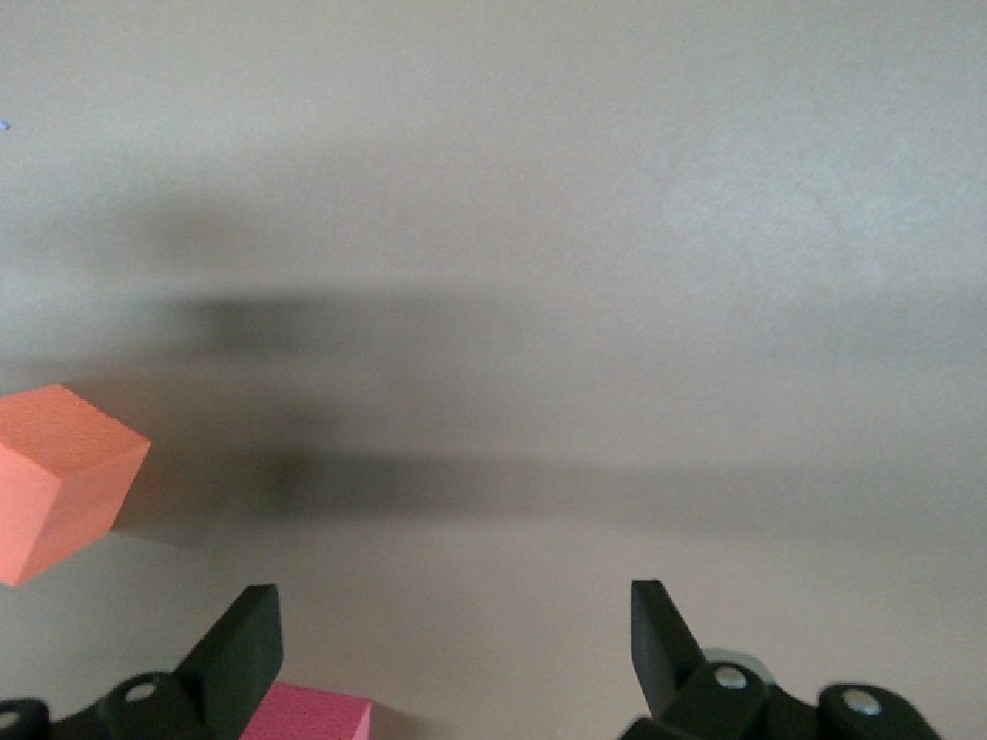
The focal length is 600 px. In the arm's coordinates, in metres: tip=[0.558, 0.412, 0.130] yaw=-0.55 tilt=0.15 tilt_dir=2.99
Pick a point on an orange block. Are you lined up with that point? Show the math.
Orange block: at (70, 458)
Going straight down, the gripper lands at: (508, 447)
Offset right in the image ≈ -0.198 m
Offset up in the image ≈ 0.003 m
Image right, in the arm's axes = (cos(yaw), sin(yaw)) = (cos(-0.55), sin(-0.55)) = (0.853, -0.523)
Image up, in the arm's axes = (-sin(yaw), cos(yaw)) = (0.523, 0.853)
Move = offset right * image right + offset up * image up = -0.198 * (0.853, -0.523) + 0.003 * (0.523, 0.853) = (-0.167, 0.106) m
New position = tip + move = (0.558, 0.412) + (-0.167, 0.106) = (0.391, 0.518) m
Length of the move = sqrt((-0.167)^2 + 0.106^2) = 0.198 m
Lined up (within 0.02 m)? 0.198 >= 0.02, so no
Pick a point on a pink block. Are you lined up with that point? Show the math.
Pink block: at (293, 713)
Going straight down, the gripper lands at: (508, 447)
Offset right in the image ≈ -0.115 m
Offset up in the image ≈ -0.144 m
Image right, in the arm's axes = (cos(yaw), sin(yaw)) = (cos(-0.55), sin(-0.55)) = (0.853, -0.523)
Image up, in the arm's axes = (-sin(yaw), cos(yaw)) = (0.523, 0.853)
Move = offset right * image right + offset up * image up = -0.115 * (0.853, -0.523) + (-0.144) * (0.523, 0.853) = (-0.173, -0.063) m
New position = tip + move = (0.558, 0.412) + (-0.173, -0.063) = (0.385, 0.349) m
Length of the move = sqrt((-0.173)^2 + (-0.063)^2) = 0.184 m
Lined up (within 0.02 m)? 0.184 >= 0.02, so no
